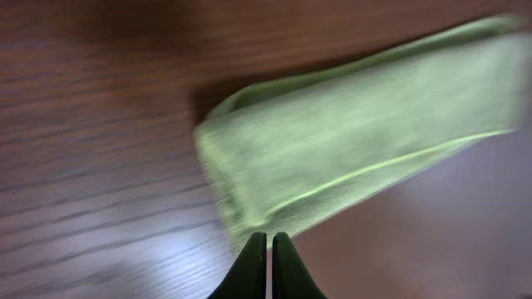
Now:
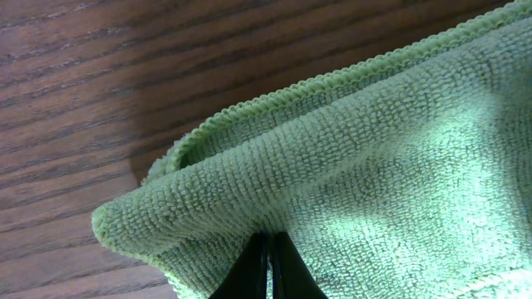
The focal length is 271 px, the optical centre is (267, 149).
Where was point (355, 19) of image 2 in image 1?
[300, 55]
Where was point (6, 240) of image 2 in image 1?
[105, 157]
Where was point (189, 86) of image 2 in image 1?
[227, 75]
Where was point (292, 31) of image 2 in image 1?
[275, 56]
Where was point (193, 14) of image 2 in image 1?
[234, 42]
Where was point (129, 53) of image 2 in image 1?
[201, 55]
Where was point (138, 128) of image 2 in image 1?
[198, 94]
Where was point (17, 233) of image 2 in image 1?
[114, 153]
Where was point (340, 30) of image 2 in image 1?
[294, 58]
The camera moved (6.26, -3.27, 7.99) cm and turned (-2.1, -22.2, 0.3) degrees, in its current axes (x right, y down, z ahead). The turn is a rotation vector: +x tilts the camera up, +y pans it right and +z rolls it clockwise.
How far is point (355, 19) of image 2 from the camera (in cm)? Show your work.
In image 1: (300, 55)
Lens distortion: small
Without the rotation = (300, 55) rotated by (2.1, 22.2, -0.3) degrees = (419, 29)
Disparity in x = 419 - 355 = 64 px
Pixels from centre = 419 - 267 = 152 px
Depth = (focal length · move right - pixels from centre · move ahead) / disparity = (271 · 6.26 - 152 · 7.99) / 64 = (1696.46 - 1214.48) / 64 = 481.98 / 64 = 7.5 cm
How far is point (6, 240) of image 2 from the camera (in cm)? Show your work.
In image 1: (105, 157)
Lens distortion: small
Without the rotation = (105, 157) rotated by (2.1, 22.2, -0.3) degrees = (226, 147)
Disparity in x = 226 - 6 = 220 px
Pixels from centre = 226 - 267 = -41 px
Depth = (focal length · move right - pixels from centre · move ahead) / disparity = (271 · 6.26 - (-41) · 7.99) / 220 = (1696.46 - (-327.59)) / 220 = 2024.05 / 220 = 9.2 cm
